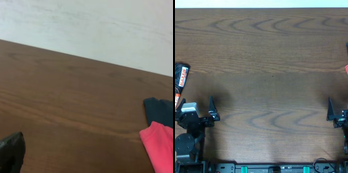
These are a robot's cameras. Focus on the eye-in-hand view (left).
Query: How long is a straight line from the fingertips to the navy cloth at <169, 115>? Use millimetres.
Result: Looks like 328mm.
